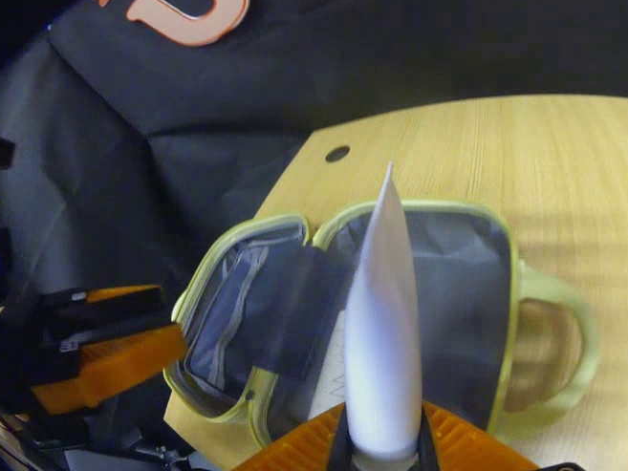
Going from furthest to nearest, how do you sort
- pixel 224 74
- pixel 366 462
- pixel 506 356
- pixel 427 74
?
pixel 224 74 > pixel 427 74 > pixel 506 356 > pixel 366 462

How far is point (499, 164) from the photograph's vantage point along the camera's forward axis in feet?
1.278

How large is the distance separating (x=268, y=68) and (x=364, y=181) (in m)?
0.350

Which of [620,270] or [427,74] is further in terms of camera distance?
[427,74]

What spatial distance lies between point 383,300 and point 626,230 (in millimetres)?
355

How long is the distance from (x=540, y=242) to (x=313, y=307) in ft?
0.916

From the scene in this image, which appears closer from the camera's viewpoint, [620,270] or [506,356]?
[506,356]

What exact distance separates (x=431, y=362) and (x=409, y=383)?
0.197m

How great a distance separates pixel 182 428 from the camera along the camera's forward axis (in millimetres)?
386

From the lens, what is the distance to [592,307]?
0.206 metres

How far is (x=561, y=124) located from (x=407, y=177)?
297mm

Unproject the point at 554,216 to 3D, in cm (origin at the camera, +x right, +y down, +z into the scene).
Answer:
(28.8, -3.8, 29.3)

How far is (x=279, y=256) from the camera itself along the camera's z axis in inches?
17.51

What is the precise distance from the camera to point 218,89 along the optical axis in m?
0.610

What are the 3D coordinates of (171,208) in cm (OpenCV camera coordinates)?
(-47.9, -11.2, 95.2)

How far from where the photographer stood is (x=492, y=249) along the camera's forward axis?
283mm

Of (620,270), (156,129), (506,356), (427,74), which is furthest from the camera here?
(156,129)

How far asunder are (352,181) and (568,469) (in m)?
0.545

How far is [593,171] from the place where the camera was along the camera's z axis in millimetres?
288

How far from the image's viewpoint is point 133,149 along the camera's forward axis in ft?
2.513

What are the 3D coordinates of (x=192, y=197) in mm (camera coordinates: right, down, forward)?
(-419, -156, 997)

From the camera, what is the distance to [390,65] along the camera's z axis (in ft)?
1.591

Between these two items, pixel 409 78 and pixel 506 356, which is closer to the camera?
pixel 506 356
